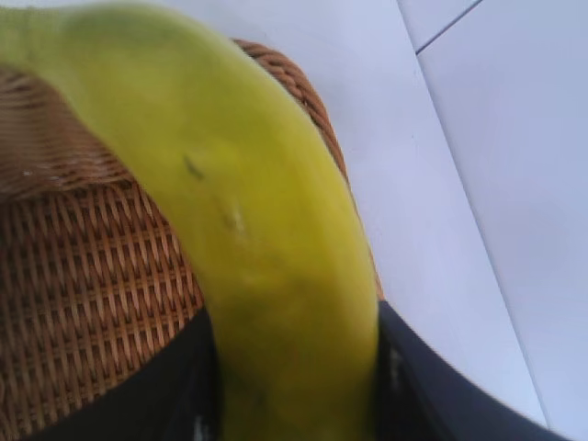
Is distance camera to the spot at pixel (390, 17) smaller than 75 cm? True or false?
true
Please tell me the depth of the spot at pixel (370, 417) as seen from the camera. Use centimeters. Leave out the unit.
9.6
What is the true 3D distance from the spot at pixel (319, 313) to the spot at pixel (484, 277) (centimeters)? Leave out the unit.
31.2
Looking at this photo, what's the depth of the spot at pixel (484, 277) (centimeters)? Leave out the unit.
36.7
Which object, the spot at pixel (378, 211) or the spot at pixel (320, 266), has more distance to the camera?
spot at pixel (378, 211)
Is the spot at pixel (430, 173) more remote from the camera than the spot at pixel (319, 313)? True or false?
true
